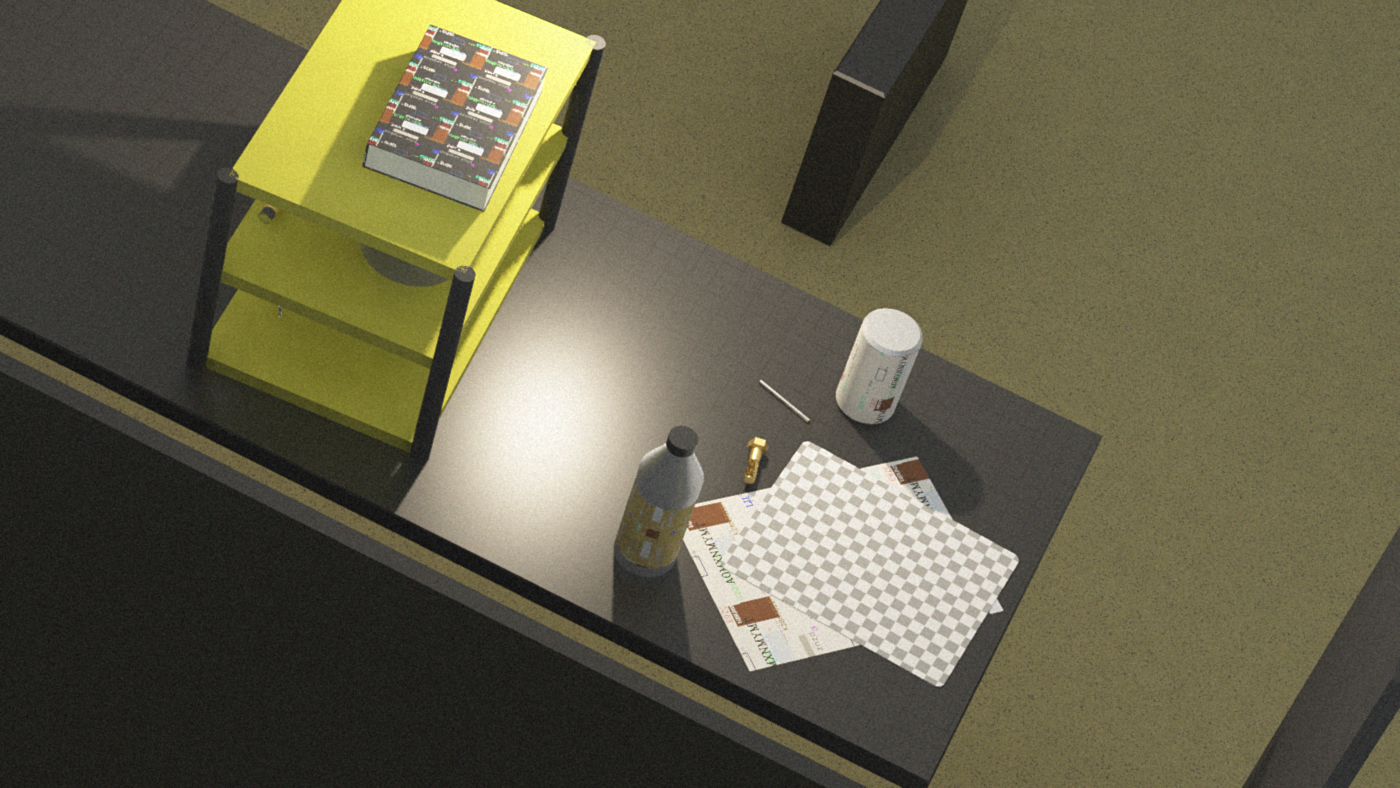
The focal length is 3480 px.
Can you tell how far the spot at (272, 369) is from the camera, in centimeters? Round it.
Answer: About 359 centimetres
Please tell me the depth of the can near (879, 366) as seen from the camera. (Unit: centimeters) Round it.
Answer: About 367 centimetres
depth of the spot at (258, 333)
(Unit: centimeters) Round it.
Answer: About 362 centimetres
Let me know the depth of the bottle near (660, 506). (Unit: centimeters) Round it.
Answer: About 346 centimetres
